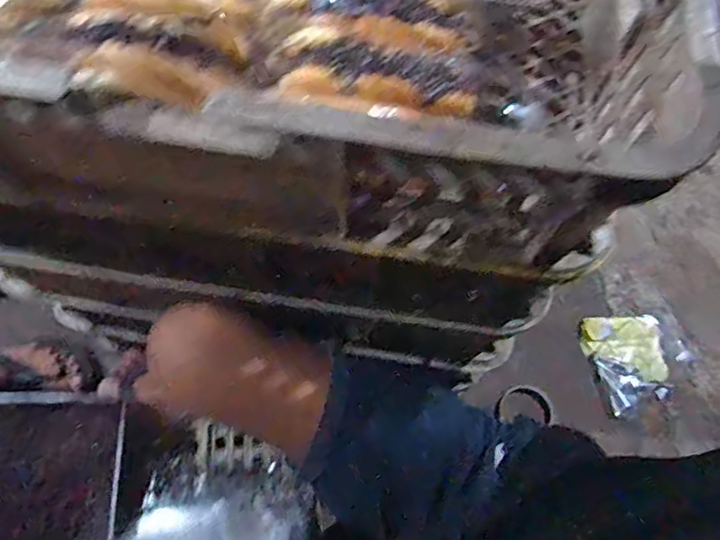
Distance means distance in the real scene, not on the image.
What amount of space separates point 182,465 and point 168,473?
0.016 meters

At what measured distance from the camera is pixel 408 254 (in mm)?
403

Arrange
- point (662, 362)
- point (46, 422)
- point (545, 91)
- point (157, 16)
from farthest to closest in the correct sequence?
point (662, 362)
point (46, 422)
point (545, 91)
point (157, 16)

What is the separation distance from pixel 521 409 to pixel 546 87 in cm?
58.6

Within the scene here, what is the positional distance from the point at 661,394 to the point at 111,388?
82.1 cm

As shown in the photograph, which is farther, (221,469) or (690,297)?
(690,297)

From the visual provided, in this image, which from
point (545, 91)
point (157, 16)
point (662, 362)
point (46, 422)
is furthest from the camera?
point (662, 362)

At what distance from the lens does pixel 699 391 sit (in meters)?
0.929

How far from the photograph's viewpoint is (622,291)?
1.000 m

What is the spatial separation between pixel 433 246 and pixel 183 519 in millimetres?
421

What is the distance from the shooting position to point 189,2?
1.242ft

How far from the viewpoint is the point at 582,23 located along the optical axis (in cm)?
46.8

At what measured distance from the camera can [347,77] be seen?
13.87 inches

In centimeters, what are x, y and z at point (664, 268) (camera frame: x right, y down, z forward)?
(54.9, -0.2, 102.2)

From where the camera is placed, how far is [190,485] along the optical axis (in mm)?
627

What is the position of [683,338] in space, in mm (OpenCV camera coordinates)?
(554, 117, 970)

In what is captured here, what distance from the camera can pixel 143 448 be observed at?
0.623 m

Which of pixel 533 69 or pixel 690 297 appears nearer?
pixel 533 69

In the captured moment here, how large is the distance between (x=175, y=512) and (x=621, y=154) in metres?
0.546

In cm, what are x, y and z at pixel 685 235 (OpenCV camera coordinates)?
(60.7, -6.4, 105.5)

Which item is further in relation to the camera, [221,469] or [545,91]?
[221,469]

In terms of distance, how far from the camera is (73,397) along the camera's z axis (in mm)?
623

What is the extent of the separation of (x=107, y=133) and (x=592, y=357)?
85.3cm
